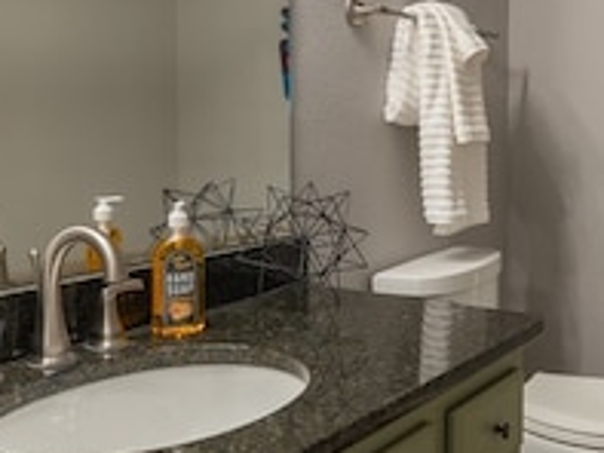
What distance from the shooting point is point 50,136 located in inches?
56.7

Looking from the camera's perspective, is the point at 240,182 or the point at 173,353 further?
the point at 240,182

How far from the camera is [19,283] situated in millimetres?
1386

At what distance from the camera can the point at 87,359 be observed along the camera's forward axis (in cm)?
133

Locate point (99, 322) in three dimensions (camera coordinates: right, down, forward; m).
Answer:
(-0.32, 0.15, 1.45)

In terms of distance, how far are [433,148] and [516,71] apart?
2.63ft

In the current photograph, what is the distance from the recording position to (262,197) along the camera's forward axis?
1.83 meters

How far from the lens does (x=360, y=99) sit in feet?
6.66

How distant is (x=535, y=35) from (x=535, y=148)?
1.23ft

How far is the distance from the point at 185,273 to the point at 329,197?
581 millimetres

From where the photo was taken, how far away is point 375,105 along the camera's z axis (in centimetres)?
208

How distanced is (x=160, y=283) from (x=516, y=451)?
2.26 ft

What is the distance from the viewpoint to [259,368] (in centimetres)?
134

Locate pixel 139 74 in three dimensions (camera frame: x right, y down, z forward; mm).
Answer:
(-291, -288, 1583)

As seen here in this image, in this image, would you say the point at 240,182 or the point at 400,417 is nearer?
the point at 400,417

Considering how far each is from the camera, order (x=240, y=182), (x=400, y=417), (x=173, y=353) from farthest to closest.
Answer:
(x=240, y=182) > (x=173, y=353) > (x=400, y=417)

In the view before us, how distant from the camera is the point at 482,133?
2.07 metres

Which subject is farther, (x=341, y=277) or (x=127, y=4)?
(x=341, y=277)

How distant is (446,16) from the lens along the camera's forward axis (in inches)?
79.2

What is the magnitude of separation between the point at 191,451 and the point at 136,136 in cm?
76

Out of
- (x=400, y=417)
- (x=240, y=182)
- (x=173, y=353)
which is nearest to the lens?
(x=400, y=417)

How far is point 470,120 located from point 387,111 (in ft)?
0.70

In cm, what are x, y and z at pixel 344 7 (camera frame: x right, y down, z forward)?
(11, -53, 195)
